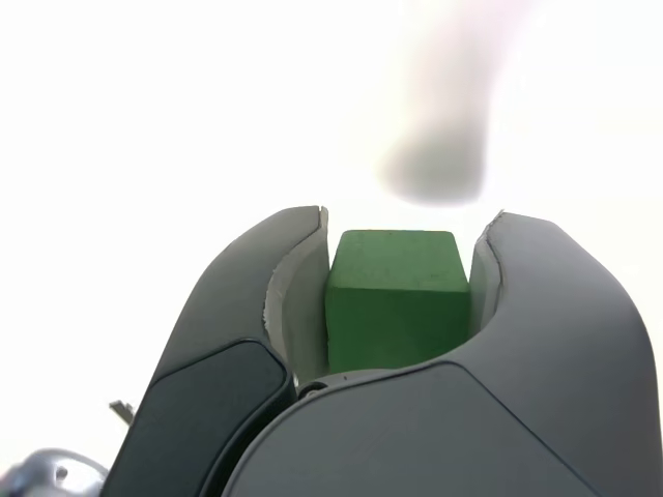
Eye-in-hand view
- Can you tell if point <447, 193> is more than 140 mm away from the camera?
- yep
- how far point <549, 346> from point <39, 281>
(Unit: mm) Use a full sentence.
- The segment joining point <549, 346> and point <39, 281> has a length of 346 mm.
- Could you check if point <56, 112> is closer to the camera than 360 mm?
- yep
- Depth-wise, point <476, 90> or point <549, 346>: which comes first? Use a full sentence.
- In the depth comparison of point <476, 90> and point <549, 346>, the closer one is point <549, 346>.
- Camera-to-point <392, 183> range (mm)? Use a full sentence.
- In this image, the depth of point <392, 183> is roughly 233 mm.
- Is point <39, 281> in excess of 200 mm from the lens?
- yep
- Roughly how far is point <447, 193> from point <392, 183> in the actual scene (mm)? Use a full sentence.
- Point <447, 193> and point <392, 183> sit about 32 mm from each other.
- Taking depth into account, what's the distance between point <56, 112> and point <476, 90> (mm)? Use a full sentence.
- The vector from point <56, 112> to point <476, 90> has a length of 239 mm.
